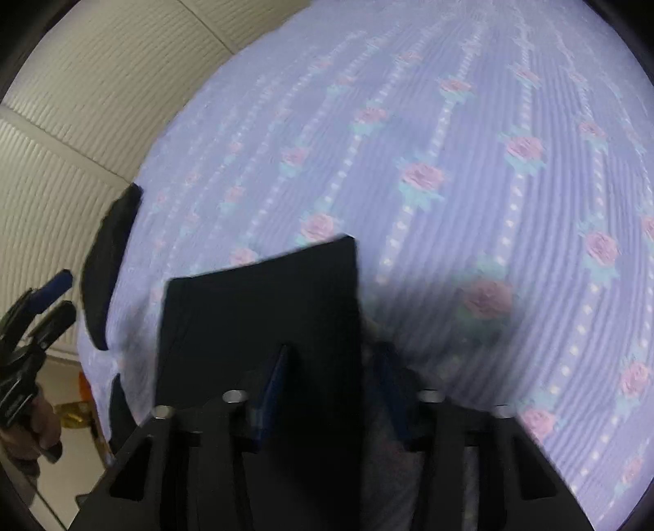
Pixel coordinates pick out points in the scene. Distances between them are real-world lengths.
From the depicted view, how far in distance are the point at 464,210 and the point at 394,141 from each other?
0.243ft

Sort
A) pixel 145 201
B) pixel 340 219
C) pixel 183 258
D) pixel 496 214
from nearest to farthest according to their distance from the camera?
pixel 496 214, pixel 340 219, pixel 183 258, pixel 145 201

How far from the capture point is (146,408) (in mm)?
210

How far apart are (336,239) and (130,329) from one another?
0.32 m

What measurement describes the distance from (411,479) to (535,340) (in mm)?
95

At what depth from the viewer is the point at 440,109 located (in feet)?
0.48

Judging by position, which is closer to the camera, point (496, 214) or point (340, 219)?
point (496, 214)

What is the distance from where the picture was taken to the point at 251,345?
15.5 cm

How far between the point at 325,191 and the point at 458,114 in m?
0.12

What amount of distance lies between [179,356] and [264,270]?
117 mm

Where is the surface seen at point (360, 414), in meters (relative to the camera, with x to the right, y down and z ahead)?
(0.016, 0.070, 0.116)

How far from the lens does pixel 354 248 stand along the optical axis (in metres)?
0.15

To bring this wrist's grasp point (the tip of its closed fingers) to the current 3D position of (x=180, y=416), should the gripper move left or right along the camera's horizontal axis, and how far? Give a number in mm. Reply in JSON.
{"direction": "left", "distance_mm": 50}

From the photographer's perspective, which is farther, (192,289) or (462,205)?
(192,289)

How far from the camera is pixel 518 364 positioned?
0.09m

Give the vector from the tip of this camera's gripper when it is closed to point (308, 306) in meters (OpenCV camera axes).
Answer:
(-0.013, -0.020, 0.015)

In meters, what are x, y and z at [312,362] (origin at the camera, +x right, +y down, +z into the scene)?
(-0.009, 0.046, 0.134)

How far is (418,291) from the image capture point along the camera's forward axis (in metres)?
0.13

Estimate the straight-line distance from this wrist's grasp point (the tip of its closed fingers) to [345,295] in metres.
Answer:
0.03

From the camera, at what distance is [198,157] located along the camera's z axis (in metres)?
0.29

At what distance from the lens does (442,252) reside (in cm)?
12.6

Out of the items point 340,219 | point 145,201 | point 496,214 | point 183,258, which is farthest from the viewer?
point 145,201

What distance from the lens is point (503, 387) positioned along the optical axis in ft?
0.31

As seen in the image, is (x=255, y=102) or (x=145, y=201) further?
(x=145, y=201)

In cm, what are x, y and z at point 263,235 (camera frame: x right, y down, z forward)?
(-5.0, -3.3, 18.5)

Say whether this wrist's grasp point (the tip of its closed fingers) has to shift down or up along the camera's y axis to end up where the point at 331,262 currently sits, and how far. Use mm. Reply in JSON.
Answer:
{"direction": "up", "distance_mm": 46}

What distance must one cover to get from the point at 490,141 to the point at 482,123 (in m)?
0.02
